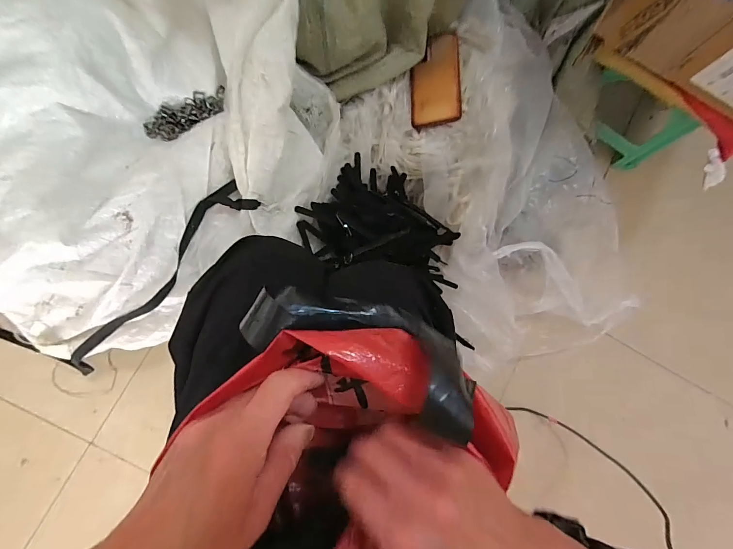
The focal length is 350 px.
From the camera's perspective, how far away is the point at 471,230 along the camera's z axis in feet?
1.81

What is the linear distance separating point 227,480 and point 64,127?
0.51m

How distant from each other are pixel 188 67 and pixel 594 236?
68.4cm

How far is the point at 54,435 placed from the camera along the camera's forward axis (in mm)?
576

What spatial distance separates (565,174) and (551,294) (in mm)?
206

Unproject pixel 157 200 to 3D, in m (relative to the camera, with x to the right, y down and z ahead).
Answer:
(-0.272, -0.096, 0.457)

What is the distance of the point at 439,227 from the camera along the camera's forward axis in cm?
59.1

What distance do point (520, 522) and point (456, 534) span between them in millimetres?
46

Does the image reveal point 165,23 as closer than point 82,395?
Yes

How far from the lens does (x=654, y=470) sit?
2.525ft

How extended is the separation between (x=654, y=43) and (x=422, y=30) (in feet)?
1.00

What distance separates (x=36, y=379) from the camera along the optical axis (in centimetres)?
58.0

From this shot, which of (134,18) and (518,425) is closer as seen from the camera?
(134,18)

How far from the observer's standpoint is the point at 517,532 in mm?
185

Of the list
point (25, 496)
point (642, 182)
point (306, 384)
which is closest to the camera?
point (306, 384)

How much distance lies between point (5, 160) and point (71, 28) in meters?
0.18

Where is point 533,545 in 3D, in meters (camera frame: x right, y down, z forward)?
(0.088, 0.144, 0.185)

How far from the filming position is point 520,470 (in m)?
0.72

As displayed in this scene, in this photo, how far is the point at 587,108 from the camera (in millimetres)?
607

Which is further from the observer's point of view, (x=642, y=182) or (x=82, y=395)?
(x=642, y=182)

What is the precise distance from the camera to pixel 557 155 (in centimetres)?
58.5

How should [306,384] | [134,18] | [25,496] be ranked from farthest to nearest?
1. [25,496]
2. [134,18]
3. [306,384]

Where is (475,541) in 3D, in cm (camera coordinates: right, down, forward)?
(5.4, 13.2, 17.2)
